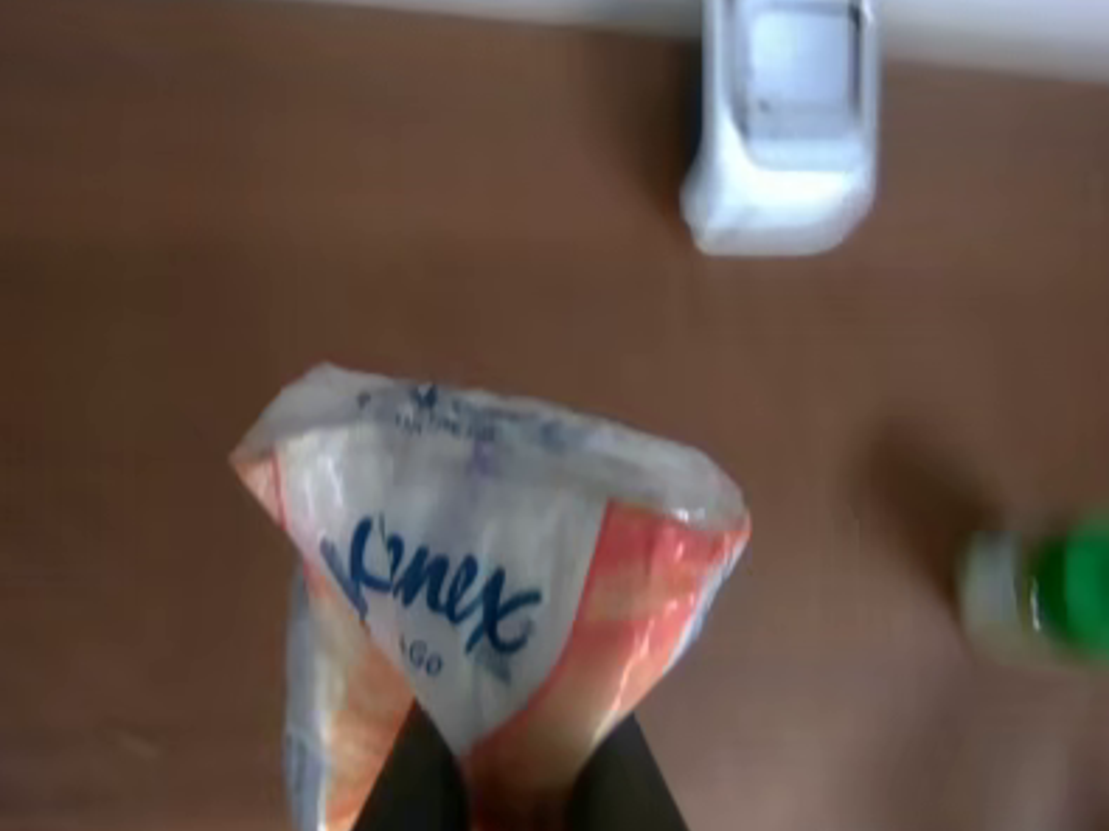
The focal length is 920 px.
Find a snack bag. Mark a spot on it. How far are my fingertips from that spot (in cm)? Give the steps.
Where the fingertips would meet: at (522, 731), depth: about 9.5 cm
Snack bag: at (518, 537), depth: about 9.5 cm
Forward = object depth - fingertip depth = 9.5 - 9.5 = 0.0 cm
Right of the fingertips: about 0.0 cm
Down from the fingertips: about -2.0 cm
Total distance = sqrt(forward^2 + right^2 + down^2) = sqrt(0.0^2 + 0.0^2 + (-2.0)^2) = 2.0 cm
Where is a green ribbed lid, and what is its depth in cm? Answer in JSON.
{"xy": [1104, 571], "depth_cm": 41.5}
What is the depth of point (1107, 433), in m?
0.530
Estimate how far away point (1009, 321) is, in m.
0.531
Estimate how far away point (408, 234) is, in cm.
47.0
